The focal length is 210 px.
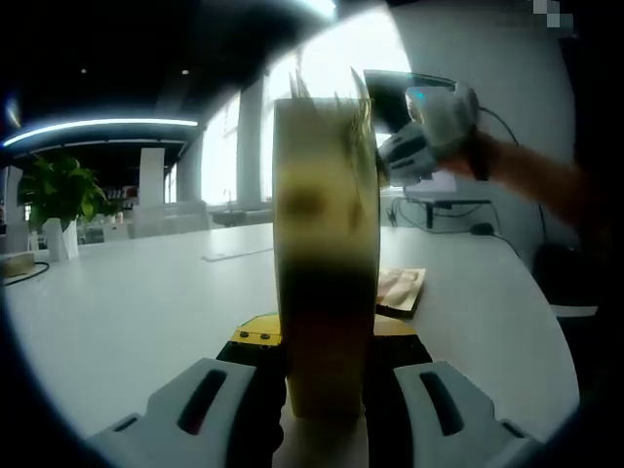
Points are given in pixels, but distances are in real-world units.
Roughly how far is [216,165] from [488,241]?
3864 mm

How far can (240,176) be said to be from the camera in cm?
264.8

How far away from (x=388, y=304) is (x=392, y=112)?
3.362ft

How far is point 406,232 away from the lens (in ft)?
2.304

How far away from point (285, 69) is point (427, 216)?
258.7cm

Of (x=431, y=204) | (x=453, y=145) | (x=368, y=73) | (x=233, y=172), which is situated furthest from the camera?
(x=233, y=172)

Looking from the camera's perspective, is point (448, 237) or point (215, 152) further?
point (215, 152)

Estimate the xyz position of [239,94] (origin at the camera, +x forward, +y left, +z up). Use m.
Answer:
(2.820, 1.312, 2.310)

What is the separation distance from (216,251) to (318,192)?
1.706ft

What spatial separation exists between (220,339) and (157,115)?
15.565 ft

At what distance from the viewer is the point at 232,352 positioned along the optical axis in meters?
0.072

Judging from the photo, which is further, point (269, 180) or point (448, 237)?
point (269, 180)

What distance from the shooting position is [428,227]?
29.19 inches

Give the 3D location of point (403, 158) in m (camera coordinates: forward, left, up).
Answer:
(0.232, -0.109, 0.088)

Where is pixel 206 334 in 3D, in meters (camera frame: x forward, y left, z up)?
(0.155, 0.103, -0.100)

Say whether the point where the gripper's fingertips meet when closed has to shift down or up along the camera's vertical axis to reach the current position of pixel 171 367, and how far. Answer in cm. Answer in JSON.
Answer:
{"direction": "down", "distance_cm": 5.6}

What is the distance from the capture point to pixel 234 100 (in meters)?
2.935

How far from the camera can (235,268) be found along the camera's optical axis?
36.8 centimetres

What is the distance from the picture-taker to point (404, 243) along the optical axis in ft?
1.760

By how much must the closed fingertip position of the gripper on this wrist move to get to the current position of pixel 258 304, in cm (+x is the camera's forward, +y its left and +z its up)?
(10.4, 6.5, -4.0)

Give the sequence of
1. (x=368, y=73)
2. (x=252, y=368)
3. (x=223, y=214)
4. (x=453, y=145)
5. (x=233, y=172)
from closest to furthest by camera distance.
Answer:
1. (x=252, y=368)
2. (x=453, y=145)
3. (x=368, y=73)
4. (x=223, y=214)
5. (x=233, y=172)

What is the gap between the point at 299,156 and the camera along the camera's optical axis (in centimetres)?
7.2

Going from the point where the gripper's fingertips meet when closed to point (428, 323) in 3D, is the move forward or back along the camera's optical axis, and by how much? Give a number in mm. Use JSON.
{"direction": "forward", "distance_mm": 43}

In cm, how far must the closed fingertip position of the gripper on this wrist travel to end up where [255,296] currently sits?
15.1

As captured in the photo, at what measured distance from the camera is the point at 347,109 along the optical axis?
0.224 feet

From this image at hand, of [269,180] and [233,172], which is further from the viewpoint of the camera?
[233,172]

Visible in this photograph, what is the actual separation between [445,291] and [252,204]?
2.453 meters
